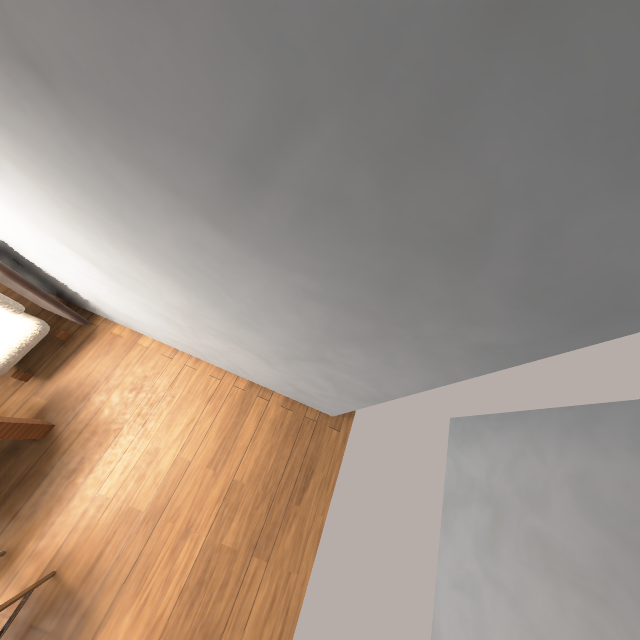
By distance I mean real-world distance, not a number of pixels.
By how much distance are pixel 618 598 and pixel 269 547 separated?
6.772 feet

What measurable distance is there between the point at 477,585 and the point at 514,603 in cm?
29.5

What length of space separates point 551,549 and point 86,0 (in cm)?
278.8

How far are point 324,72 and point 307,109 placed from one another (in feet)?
0.164

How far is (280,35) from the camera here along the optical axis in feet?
1.015

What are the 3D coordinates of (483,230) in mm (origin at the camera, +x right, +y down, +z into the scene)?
(285, -156, 420)

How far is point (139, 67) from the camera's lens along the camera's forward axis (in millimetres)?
399

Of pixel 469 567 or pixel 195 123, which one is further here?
pixel 469 567

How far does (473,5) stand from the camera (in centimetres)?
24.3

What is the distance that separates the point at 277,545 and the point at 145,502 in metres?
1.102

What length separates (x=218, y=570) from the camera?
1821 mm

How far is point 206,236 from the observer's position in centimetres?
71.5

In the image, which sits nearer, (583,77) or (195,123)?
(583,77)

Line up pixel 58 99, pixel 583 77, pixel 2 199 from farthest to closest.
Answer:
pixel 2 199 → pixel 58 99 → pixel 583 77

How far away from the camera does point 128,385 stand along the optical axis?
2.202m

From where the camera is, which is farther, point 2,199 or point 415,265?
point 2,199

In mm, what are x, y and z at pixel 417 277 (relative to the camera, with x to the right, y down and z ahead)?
(227, -99, 560)

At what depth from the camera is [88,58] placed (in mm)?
416

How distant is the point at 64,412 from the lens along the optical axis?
201.9 cm

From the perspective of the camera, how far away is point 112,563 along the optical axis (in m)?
1.718

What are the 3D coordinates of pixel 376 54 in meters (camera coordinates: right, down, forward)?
(0.069, -0.324, 0.294)

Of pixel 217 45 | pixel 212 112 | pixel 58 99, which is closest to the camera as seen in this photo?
pixel 217 45

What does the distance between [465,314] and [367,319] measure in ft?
0.899
